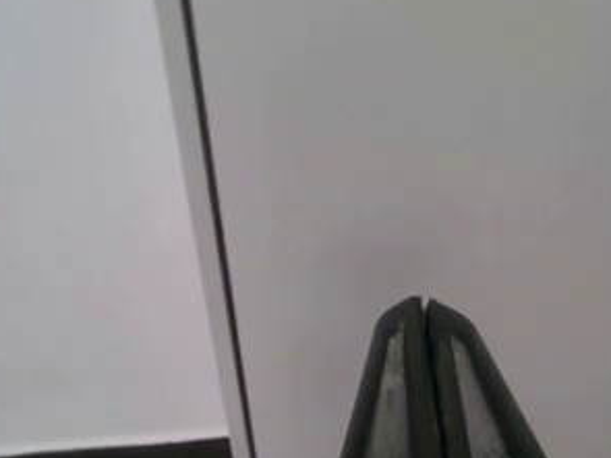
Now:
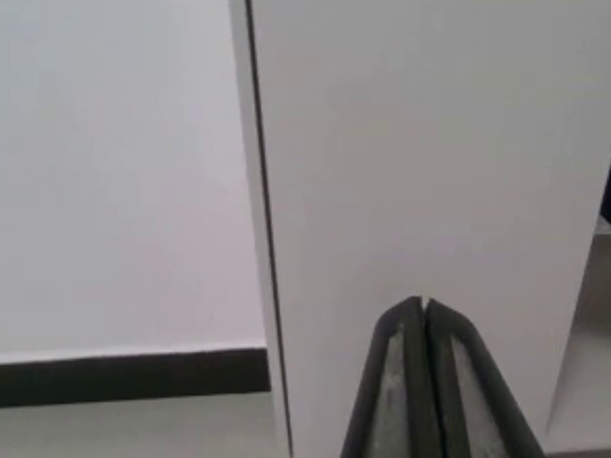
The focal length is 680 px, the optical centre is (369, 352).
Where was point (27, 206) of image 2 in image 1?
out of view
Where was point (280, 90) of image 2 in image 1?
[236, 206]
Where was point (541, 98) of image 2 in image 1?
[608, 205]
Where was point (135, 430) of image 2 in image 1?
out of view
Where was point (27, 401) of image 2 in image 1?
out of view
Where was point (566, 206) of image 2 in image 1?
out of view
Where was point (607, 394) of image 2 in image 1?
out of view
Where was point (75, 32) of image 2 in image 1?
out of view
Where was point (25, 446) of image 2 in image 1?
out of view
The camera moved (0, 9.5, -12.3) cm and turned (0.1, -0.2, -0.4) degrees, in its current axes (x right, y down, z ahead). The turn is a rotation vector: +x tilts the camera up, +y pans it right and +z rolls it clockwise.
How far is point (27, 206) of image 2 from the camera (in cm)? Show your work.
In image 1: out of view, so can't triangulate
Depth by eye ≈ 69.5 cm
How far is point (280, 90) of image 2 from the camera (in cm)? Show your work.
In image 1: (236, 206)
Lens distortion: small
With the camera's turn undone = (236, 206) rotated by (-0.1, 0.2, 0.4) degrees = (240, 206)
Shift in y = 206 − 90 = 116 px
Pixels from centre = 206 − 352 = -146 px
Depth = (focal length × move down − pixels from centre × move ahead) ÷ shift = (680 × 9.5 − (-146) × (-12.3)) ÷ 116 = (6460 − 1795.8) ÷ 116 = 4664.2 ÷ 116 = 40.2 cm
